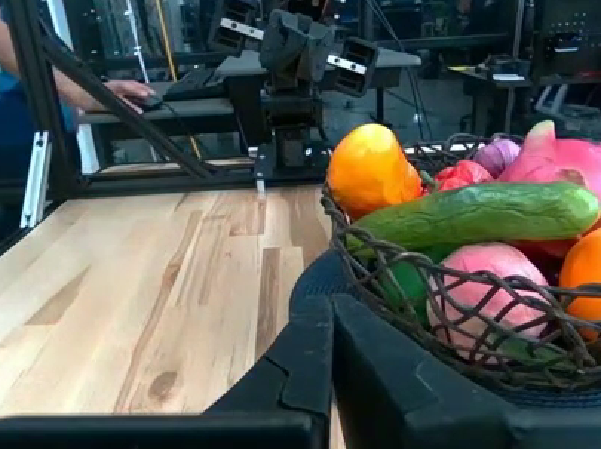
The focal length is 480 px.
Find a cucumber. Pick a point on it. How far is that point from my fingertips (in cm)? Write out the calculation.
Where the fingertips would meet: at (336, 312), depth ~ 10.9 cm
Cucumber: at (485, 211), depth ~ 29.5 cm
Ahead = object depth - fingertip depth = 29.5 - 10.9 = 18.6 cm
Right of the fingertips ~ 11.0 cm
Down from the fingertips ~ -3.1 cm
Straight-line distance = sqrt(ahead**2 + right**2 + down**2) = sqrt(18.6**2 + 11.0**2 + (-3.1)**2) = 21.8 cm
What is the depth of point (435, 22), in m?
3.476
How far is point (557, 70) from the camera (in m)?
2.151
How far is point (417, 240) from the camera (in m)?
0.322
